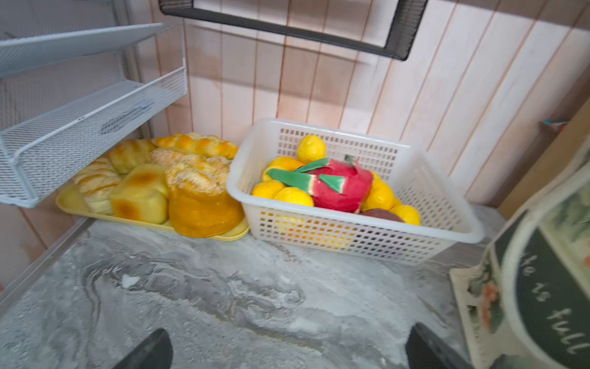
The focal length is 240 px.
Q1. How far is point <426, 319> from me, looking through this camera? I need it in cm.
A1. 32.1cm.

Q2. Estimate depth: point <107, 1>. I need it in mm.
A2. Point <107, 1> sits about 382mm away.

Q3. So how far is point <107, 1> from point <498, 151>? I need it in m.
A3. Around 0.791m, point to point.

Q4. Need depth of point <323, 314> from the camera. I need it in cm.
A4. Somewhere near 30.3cm.

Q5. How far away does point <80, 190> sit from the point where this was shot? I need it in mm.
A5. About 355mm.

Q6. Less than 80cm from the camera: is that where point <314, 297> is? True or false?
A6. true

